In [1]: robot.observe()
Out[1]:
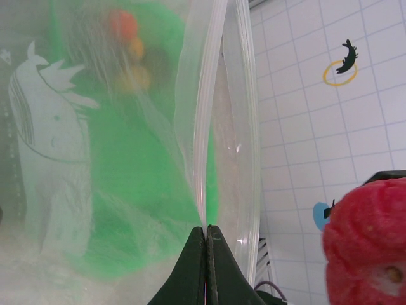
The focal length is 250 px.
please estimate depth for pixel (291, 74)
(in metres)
approx. 0.719 m
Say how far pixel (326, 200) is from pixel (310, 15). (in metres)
approx. 0.512 m
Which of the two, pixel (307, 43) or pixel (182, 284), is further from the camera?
pixel (307, 43)
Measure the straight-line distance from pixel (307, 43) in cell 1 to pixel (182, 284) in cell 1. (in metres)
approx. 0.776 m
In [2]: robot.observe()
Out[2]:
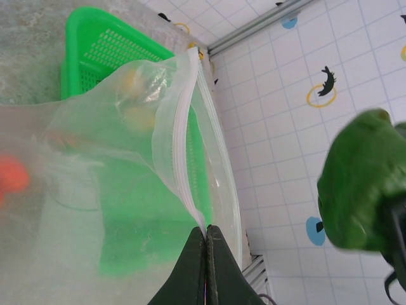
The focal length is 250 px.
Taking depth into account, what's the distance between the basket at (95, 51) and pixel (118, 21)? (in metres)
approx. 0.066 m
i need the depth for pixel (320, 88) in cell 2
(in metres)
approx. 0.717 m
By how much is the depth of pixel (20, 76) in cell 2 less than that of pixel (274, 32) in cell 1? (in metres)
0.391 m
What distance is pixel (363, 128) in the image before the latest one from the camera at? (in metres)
approx. 0.627 m
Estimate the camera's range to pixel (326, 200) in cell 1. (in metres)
approx. 0.686 m
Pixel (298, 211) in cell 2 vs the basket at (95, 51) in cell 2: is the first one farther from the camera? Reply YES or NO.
YES
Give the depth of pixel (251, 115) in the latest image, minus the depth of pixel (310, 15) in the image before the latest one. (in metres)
0.155 m
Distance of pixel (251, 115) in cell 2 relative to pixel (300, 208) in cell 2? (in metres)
approx. 0.332 m
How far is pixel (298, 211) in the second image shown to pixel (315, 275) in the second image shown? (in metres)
approx. 0.191 m
